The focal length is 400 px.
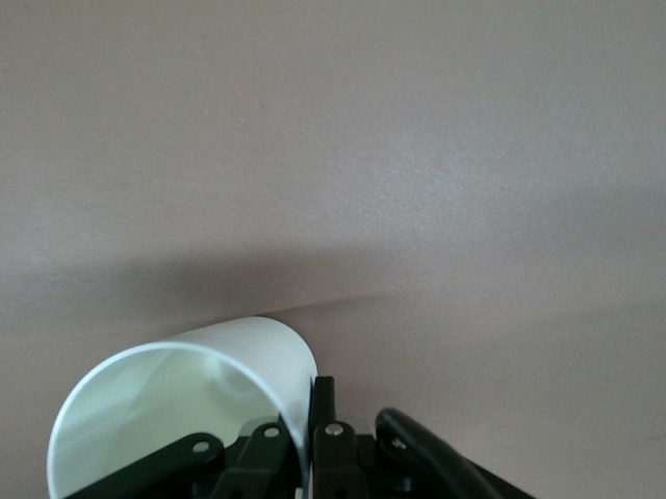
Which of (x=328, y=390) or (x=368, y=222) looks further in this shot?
(x=368, y=222)

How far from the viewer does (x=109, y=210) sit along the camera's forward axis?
7.35 inches

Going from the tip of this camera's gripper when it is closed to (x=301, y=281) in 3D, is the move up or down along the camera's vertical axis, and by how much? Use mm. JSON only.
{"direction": "up", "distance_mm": 46}

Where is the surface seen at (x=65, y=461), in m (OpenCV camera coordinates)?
(-0.086, 0.067, 0.127)

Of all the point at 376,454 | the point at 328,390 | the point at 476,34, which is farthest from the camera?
the point at 476,34

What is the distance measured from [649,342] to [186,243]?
0.729 ft

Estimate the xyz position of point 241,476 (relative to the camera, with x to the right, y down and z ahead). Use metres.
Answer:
(-0.021, 0.051, 0.090)

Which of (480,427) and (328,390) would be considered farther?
(480,427)

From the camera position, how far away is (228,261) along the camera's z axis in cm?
18.7

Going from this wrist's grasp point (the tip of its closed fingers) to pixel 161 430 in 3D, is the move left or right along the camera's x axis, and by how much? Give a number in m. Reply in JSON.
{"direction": "left", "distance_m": 0.060}

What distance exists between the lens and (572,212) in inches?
7.30

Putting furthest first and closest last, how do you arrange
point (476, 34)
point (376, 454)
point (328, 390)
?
point (476, 34) → point (328, 390) → point (376, 454)

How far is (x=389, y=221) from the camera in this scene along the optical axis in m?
0.186

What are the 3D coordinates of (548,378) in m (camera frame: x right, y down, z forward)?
(0.101, 0.060, 0.189)

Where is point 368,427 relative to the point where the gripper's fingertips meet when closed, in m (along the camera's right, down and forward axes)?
(0.026, 0.021, 0.019)

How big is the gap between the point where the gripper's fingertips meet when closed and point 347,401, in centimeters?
3.3

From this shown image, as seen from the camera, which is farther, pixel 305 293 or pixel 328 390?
pixel 305 293

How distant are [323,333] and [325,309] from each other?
1.1cm

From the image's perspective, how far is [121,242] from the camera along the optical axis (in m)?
0.187

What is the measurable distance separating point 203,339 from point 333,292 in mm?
71

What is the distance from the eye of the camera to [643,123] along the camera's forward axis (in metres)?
0.184

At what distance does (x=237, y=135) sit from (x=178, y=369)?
10.9 cm

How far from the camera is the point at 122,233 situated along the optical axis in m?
0.187

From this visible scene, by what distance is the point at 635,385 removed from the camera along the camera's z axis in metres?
0.189

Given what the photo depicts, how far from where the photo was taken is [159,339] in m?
0.189

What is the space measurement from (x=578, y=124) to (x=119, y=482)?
21.8cm

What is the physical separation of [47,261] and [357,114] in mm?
161
